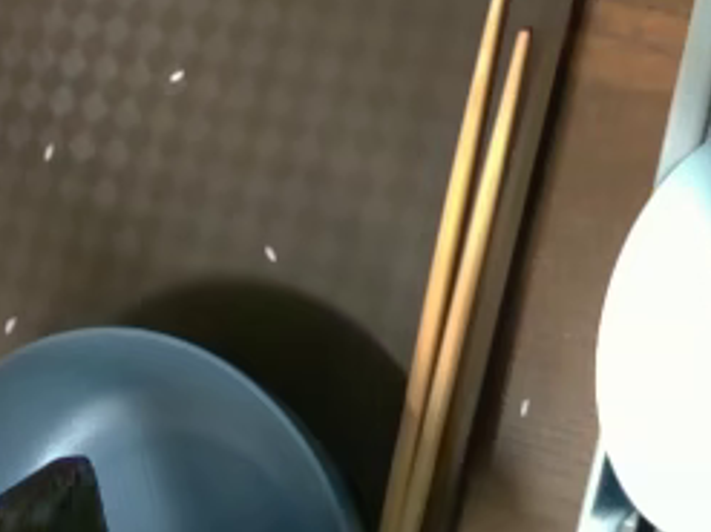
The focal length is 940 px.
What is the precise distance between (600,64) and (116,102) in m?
0.209

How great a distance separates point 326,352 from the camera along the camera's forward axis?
0.366 meters

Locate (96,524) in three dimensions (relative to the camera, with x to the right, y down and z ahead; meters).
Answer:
(-0.026, 0.026, 0.103)

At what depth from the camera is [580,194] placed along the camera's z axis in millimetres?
332

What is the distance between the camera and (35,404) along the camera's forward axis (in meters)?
0.380

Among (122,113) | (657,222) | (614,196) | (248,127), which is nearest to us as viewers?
(657,222)

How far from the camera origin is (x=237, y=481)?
365 mm

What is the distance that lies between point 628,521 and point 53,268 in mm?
276

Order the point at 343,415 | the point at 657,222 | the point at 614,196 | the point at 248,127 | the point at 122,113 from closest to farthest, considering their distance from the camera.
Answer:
the point at 657,222
the point at 614,196
the point at 343,415
the point at 248,127
the point at 122,113

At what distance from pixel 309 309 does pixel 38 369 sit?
0.328 ft

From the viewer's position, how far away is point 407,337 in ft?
1.156

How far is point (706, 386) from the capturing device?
0.659 feet

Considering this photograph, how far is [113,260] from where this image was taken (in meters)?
0.410

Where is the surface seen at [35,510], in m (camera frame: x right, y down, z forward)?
(-0.028, 0.021, 0.089)

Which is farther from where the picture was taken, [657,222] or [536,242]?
[536,242]

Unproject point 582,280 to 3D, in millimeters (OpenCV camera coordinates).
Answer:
(82, 5, 329)

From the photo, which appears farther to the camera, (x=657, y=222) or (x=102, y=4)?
(x=102, y=4)

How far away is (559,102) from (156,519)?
222 mm

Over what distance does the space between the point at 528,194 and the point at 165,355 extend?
0.142m

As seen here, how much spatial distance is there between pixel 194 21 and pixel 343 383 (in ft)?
0.549

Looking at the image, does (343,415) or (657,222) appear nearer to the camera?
(657,222)

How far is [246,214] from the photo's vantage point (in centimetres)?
38.6

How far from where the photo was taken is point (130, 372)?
0.364 meters
